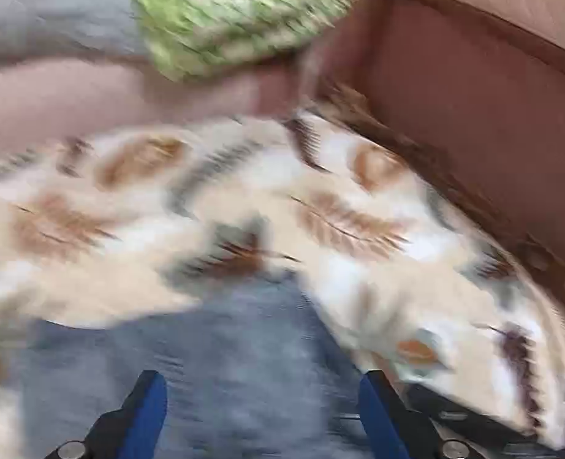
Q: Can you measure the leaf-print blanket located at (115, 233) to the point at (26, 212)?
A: 15 centimeters.
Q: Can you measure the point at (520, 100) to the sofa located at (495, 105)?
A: 5 centimeters.
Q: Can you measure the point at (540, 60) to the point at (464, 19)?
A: 17 centimeters.
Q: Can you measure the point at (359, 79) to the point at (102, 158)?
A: 59 centimeters.
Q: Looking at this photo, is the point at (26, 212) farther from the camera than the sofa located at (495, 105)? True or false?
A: False.
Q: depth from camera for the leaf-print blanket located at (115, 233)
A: 42 centimeters.
